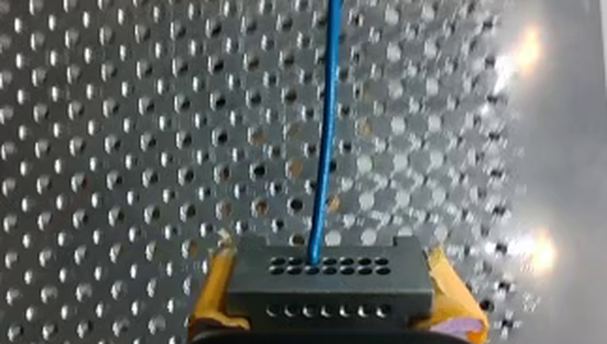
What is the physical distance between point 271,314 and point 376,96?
22.1cm

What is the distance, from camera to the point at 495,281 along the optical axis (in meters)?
0.302

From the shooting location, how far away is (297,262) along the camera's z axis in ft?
0.380

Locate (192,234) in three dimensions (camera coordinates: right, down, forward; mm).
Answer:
(-62, 35, 315)

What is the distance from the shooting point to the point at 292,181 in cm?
31.3

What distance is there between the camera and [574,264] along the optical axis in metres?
0.300

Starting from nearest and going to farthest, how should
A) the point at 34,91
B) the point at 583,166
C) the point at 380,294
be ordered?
the point at 380,294
the point at 583,166
the point at 34,91

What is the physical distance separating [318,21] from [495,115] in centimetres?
11.0

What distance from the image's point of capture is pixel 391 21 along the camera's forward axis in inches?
12.45

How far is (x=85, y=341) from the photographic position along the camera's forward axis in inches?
12.39

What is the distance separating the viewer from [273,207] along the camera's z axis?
1.025 ft

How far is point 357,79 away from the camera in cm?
31.4

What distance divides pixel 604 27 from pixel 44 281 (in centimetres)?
34.4

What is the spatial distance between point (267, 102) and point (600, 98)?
181 millimetres

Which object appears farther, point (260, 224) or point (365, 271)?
point (260, 224)

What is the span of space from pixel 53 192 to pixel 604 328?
310 millimetres

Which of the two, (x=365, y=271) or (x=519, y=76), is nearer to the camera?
(x=365, y=271)

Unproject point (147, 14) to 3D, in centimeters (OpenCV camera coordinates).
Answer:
(-8.7, -8.8, 32.4)

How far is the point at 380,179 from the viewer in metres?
0.310

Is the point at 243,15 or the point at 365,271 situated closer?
the point at 365,271

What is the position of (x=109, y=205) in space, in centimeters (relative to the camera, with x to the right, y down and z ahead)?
(-10.8, 1.9, 31.9)

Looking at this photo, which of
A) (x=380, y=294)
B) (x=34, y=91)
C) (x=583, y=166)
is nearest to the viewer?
(x=380, y=294)

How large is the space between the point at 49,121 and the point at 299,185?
14.5cm
